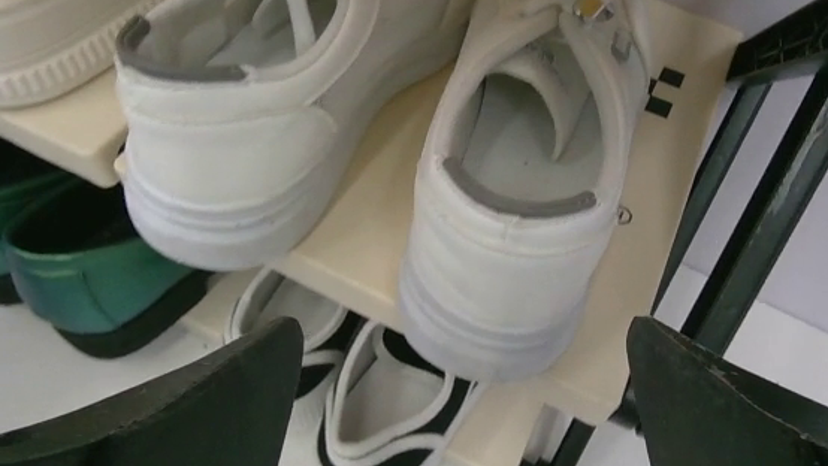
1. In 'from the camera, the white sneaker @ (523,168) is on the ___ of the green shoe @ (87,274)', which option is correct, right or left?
Right.
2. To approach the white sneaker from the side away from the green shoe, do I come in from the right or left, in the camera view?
Right.
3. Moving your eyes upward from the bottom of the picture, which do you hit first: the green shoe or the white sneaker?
The green shoe.
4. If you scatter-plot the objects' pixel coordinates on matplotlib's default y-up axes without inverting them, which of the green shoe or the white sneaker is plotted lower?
The white sneaker.
